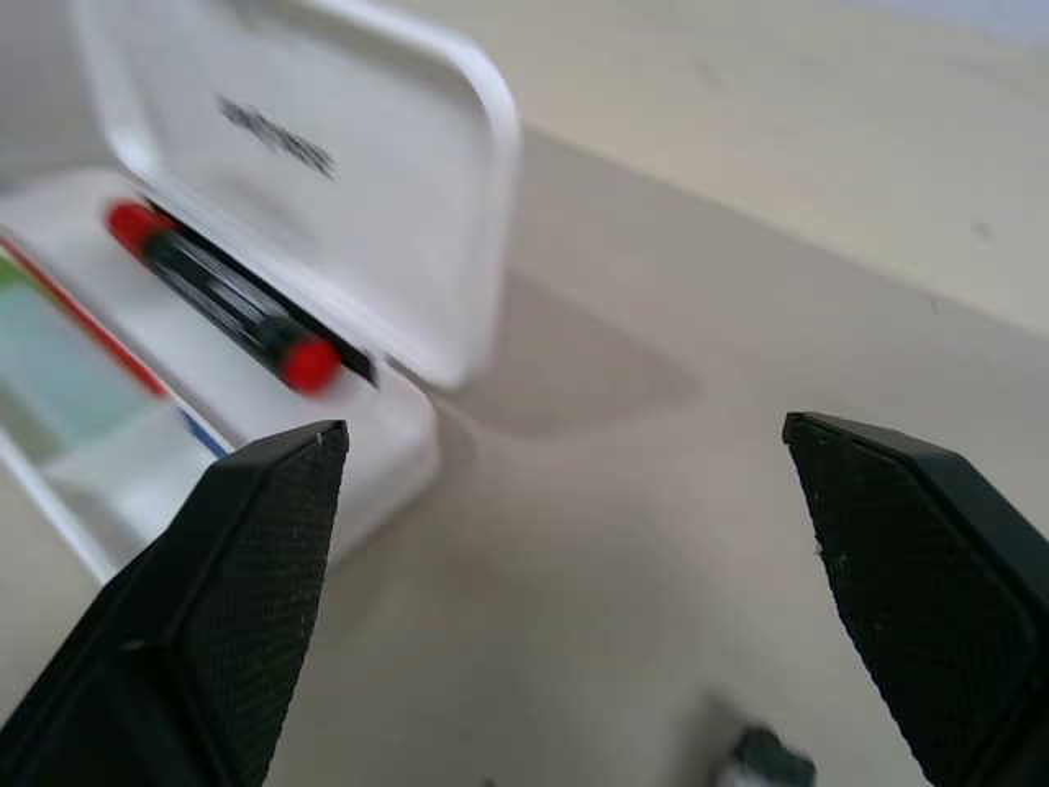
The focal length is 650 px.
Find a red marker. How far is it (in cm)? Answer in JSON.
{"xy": [231, 302], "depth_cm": 21.2}
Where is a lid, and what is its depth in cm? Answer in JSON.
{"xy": [304, 163], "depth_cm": 19.3}
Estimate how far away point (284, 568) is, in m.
0.076
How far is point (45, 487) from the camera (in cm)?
17.5
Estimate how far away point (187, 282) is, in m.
0.221
